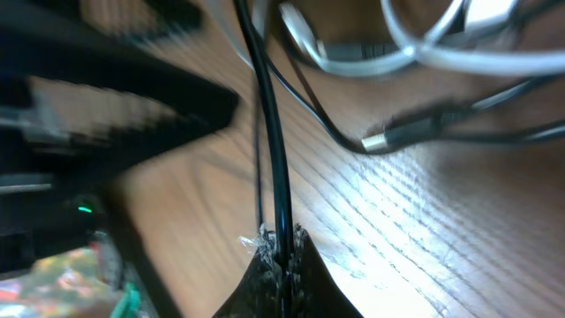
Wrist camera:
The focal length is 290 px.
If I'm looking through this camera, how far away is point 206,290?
258 millimeters
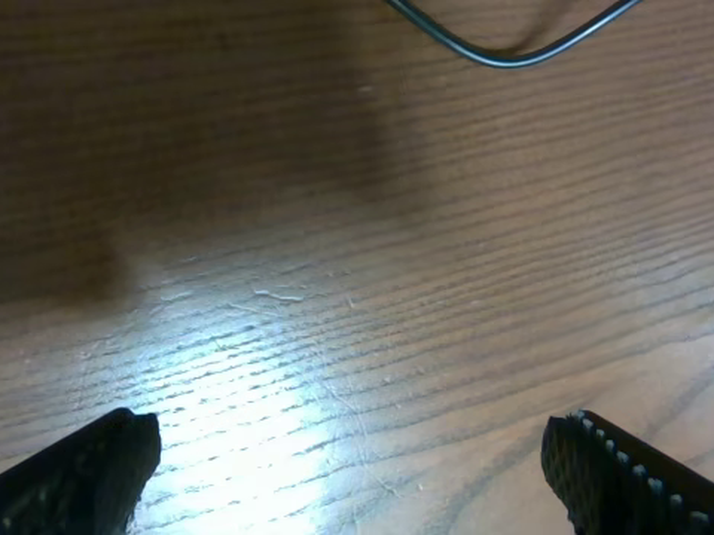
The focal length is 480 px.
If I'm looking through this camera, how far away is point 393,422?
161 millimeters
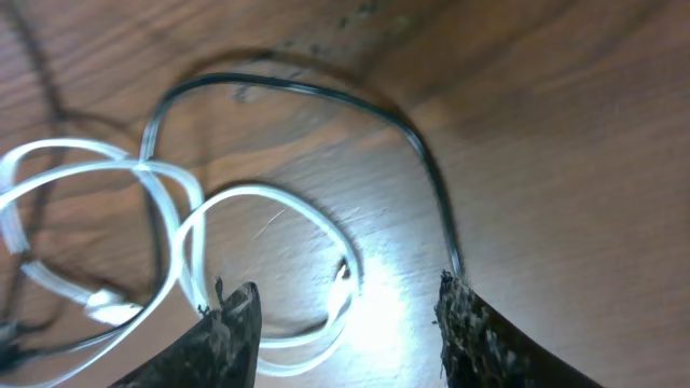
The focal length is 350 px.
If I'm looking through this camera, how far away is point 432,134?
150 millimeters
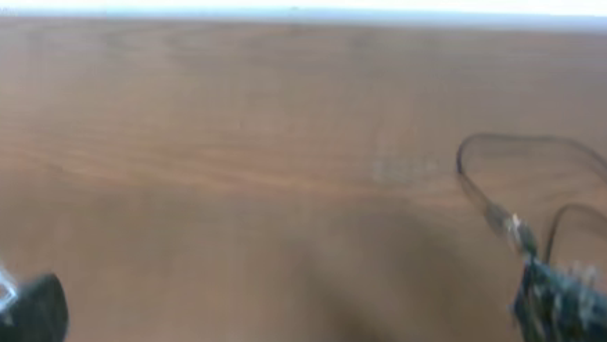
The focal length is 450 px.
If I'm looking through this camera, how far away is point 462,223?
383 millimeters
